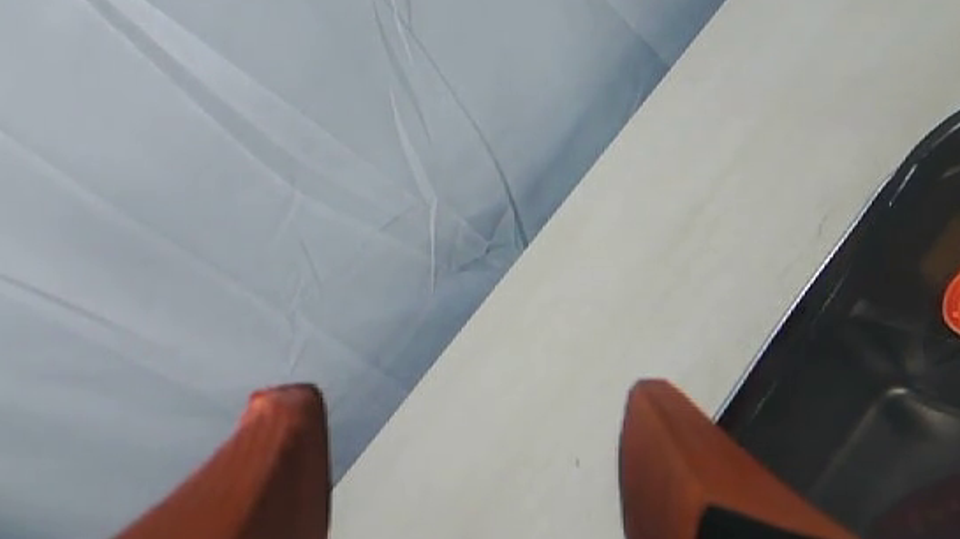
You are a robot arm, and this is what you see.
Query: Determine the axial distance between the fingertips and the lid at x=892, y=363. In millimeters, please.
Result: 244 mm or so.
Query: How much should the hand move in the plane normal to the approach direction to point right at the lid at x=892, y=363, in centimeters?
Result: Move the gripper 19.0 cm right and 12.7 cm down.
